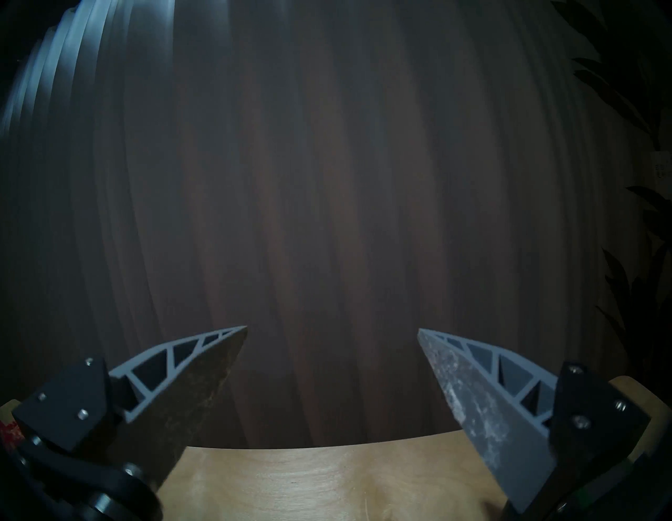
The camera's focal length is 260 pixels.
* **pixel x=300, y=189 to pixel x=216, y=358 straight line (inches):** 28.1
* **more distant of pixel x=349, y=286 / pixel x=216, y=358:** pixel x=349, y=286
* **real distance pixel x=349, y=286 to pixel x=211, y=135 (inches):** 25.4
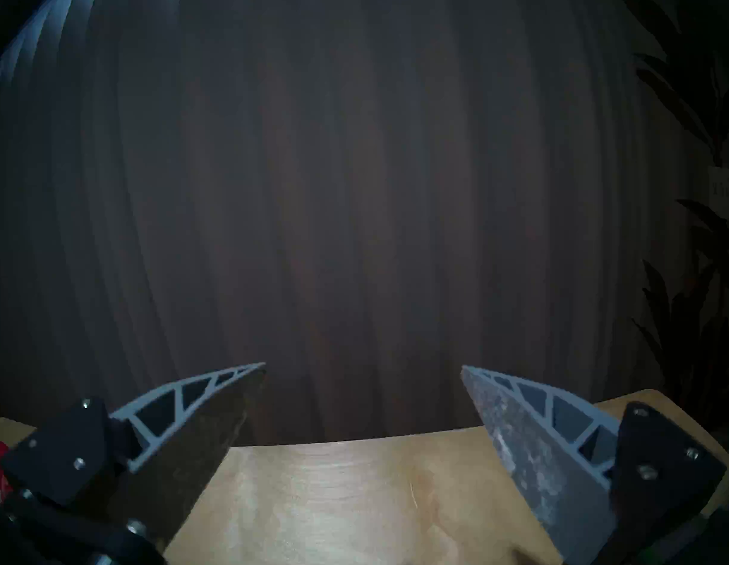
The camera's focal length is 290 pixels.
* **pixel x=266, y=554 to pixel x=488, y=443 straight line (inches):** 9.7
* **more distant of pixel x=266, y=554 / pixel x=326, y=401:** pixel x=326, y=401
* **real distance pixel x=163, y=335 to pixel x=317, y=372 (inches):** 20.3
